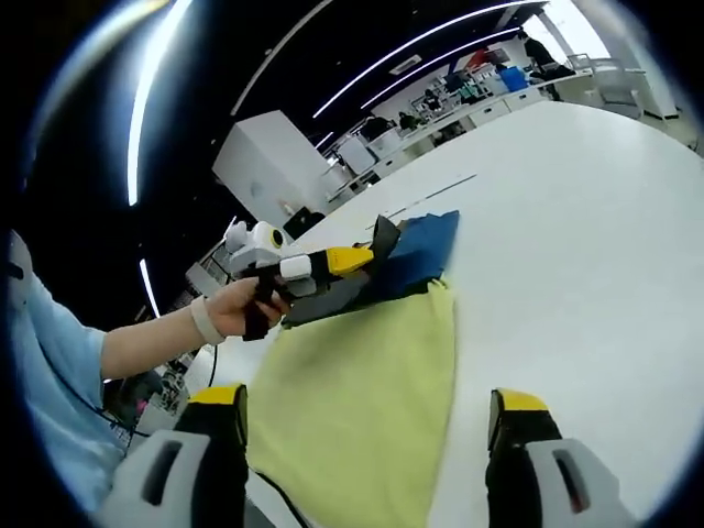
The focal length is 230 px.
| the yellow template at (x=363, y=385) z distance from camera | 19.4cm |
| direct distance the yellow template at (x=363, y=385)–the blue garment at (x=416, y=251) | 18.3cm |
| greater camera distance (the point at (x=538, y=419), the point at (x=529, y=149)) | the point at (x=529, y=149) |
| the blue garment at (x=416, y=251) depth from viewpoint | 29.9cm |
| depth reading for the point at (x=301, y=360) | 29.8cm |
